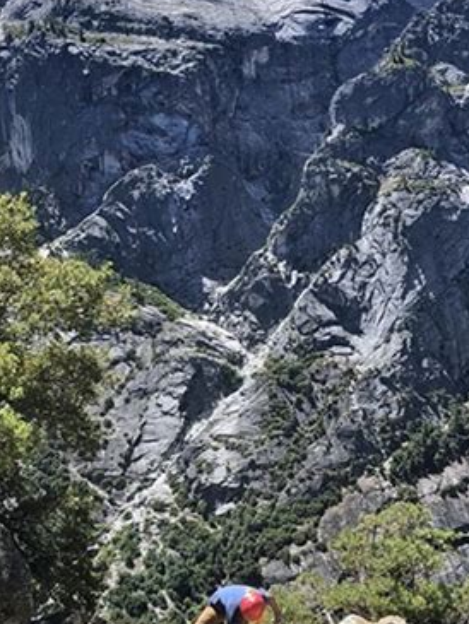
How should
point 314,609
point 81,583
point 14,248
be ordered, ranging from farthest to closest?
point 314,609, point 14,248, point 81,583

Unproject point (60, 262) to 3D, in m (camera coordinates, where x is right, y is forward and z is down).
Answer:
(-3.56, 17.47, -1.01)

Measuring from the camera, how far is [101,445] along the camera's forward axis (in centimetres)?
1804

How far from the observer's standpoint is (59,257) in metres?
19.8

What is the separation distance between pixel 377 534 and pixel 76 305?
10.9 metres

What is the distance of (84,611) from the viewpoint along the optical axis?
14343mm

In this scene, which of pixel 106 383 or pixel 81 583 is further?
pixel 106 383

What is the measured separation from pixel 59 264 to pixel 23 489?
4600 millimetres

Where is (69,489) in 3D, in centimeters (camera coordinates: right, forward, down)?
(-301, 1550, 327)

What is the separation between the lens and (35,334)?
16.5 metres

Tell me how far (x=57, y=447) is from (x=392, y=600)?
7.64 m

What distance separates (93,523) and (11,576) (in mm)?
3739

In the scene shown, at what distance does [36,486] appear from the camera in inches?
630

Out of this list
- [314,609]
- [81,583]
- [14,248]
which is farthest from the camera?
[314,609]

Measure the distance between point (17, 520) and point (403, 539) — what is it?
9.06 m

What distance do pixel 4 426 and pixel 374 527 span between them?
575 inches

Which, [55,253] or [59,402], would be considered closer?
[59,402]

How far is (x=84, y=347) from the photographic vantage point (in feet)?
54.8

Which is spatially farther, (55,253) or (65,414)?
(55,253)

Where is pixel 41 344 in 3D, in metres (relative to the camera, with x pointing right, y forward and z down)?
(-3.89, 17.22, 0.67)

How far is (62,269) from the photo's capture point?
54.5 feet

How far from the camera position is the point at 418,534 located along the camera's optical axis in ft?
64.3

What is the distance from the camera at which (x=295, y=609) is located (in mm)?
19472
